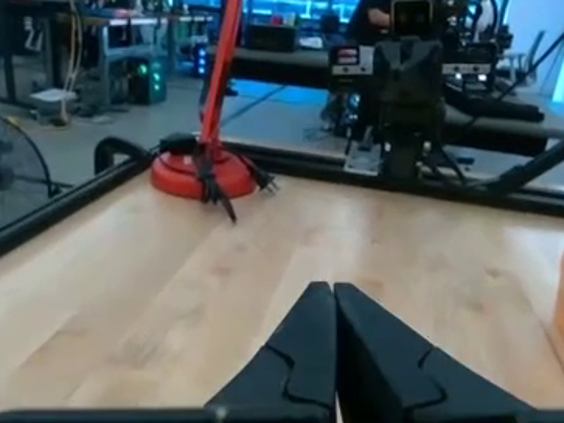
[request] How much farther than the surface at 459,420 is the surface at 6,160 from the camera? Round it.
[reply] About 217 centimetres.
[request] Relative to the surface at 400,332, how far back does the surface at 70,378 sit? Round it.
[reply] About 25 centimetres.
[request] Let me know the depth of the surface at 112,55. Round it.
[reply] About 472 centimetres.
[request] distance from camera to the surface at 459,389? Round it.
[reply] About 6 centimetres.
